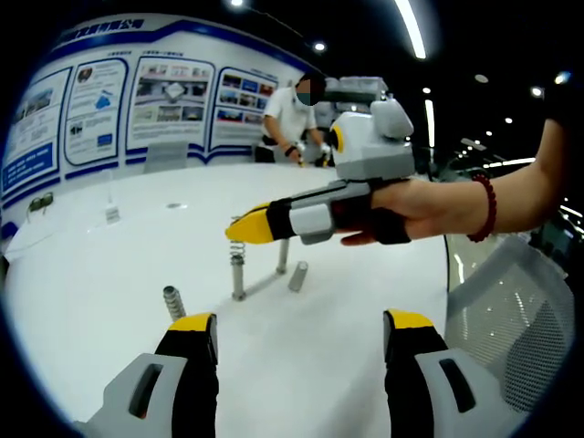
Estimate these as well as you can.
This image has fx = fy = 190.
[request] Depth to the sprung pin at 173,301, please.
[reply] 0.128 m.
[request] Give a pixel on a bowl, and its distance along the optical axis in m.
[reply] This image doesn't seem to have a bowl in it.
